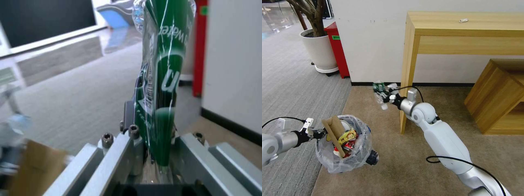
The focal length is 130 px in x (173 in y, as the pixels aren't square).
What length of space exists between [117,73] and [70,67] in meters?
0.944

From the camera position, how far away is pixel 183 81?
128.7 cm

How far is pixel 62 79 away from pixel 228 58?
2.061 m

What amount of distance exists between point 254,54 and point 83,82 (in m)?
1.684

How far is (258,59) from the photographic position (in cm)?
57.2

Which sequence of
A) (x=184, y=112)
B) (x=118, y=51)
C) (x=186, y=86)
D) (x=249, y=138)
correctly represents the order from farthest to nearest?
(x=118, y=51), (x=186, y=86), (x=184, y=112), (x=249, y=138)

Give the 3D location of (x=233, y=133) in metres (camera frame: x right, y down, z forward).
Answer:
(0.571, 0.145, 0.731)

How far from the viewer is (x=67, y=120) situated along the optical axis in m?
1.156

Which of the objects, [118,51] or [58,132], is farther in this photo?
[118,51]

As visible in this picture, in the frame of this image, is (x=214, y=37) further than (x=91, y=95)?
No

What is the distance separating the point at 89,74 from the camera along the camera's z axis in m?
1.960

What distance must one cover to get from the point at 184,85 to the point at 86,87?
1119 millimetres

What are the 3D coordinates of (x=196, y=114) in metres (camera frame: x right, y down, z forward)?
(0.447, 0.079, 0.907)

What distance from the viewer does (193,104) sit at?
3.261 feet

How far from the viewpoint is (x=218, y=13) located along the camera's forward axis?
63.9cm

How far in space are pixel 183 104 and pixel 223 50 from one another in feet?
1.378

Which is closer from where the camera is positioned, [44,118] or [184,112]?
[184,112]

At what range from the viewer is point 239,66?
634 millimetres

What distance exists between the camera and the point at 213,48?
70.9 centimetres

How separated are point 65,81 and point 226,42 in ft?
6.283

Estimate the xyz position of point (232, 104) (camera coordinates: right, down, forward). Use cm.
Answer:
(55.3, 2.2, 71.6)

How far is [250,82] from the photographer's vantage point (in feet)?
2.023

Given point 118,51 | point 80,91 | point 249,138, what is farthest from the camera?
point 118,51
